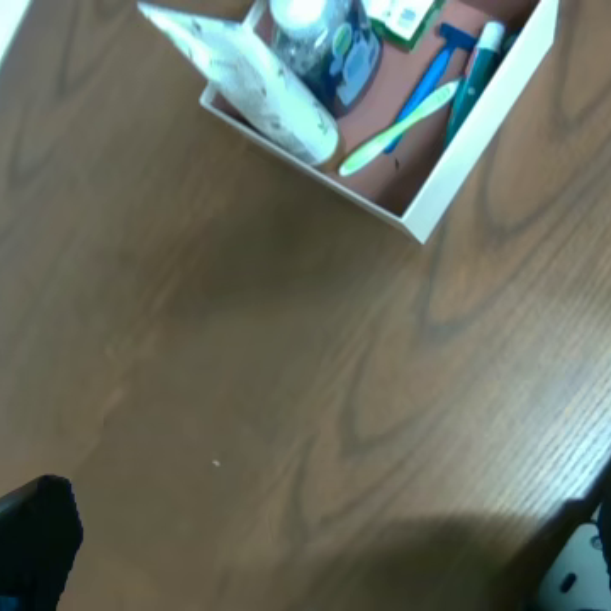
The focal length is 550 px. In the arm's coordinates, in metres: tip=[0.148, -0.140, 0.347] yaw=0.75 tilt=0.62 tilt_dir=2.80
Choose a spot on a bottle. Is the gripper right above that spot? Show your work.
Bottle: at (326, 43)
Going straight down, the gripper lands at: (463, 387)
Gap right in the image: about -0.084 m
Gap up in the image: about 0.243 m
Image right, in the arm's axes = (cos(yaw), sin(yaw)) = (cos(0.75), sin(0.75)) = (0.732, 0.682)
Image up, in the arm's axes = (-sin(yaw), cos(yaw)) = (-0.682, 0.732)
Move = gap right * image right + gap up * image up = -0.084 * (0.732, 0.682) + 0.243 * (-0.682, 0.732) = (-0.227, 0.121) m
Goal = tip + move = (0.148, -0.140) + (-0.227, 0.121) = (-0.079, -0.019) m
Distance to move = sqrt((-0.227)^2 + 0.121^2) = 0.257 m
Lined up (within 0.02 m)? 0.257 >= 0.02, so no
